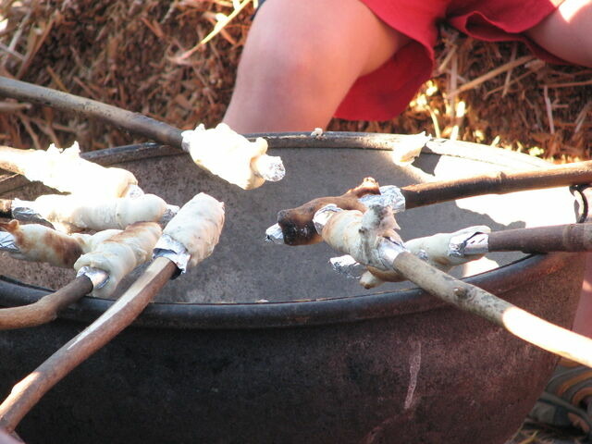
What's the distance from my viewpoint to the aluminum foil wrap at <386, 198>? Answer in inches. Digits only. 49.7
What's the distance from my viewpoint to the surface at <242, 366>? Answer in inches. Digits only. 44.2
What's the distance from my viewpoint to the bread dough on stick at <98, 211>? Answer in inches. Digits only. 49.9
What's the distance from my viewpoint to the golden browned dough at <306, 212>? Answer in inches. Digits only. 48.2
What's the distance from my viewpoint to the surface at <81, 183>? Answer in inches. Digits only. 52.4
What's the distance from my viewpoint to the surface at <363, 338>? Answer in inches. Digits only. 44.3
